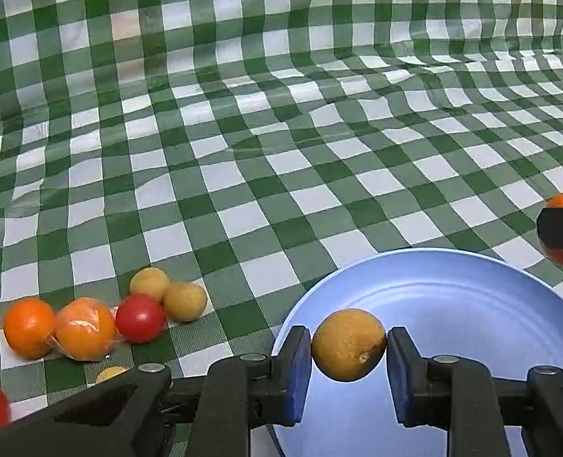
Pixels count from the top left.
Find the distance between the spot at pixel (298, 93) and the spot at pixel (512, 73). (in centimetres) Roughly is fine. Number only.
32

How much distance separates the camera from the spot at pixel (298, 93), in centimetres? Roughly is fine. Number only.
50

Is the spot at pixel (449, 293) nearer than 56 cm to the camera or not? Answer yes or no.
yes

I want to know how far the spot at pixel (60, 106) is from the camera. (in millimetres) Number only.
485

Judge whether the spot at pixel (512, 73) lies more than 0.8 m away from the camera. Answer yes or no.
no

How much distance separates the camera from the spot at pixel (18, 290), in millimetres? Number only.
306

